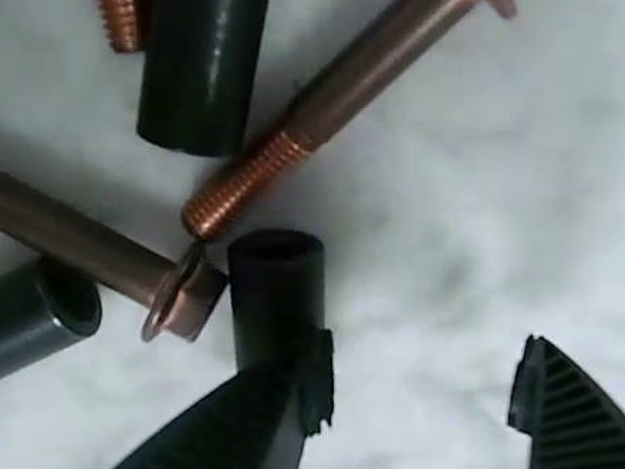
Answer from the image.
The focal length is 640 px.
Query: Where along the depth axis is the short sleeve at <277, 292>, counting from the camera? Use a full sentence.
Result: The short sleeve at <277, 292> appears at a camera distance of 11.4 cm.
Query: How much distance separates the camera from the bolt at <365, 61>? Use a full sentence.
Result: The bolt at <365, 61> is at a depth of 10.3 cm.
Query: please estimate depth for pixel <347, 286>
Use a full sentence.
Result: From where the picture was taken, pixel <347, 286> is about 12.9 cm away.
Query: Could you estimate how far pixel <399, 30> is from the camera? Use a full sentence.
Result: The distance from the camera to pixel <399, 30> comes out to 10.0 cm.
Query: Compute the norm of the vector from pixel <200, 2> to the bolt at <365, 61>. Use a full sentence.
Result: The segment joining pixel <200, 2> and the bolt at <365, 61> has a length of 2.6 cm.
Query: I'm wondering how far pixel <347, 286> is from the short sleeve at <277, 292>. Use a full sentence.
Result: In the real scene, the short sleeve at <277, 292> and pixel <347, 286> are separated by 2.0 cm, point to point.
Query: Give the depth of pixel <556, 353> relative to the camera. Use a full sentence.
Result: The distance from the camera to pixel <556, 353> comes out to 11.2 cm.
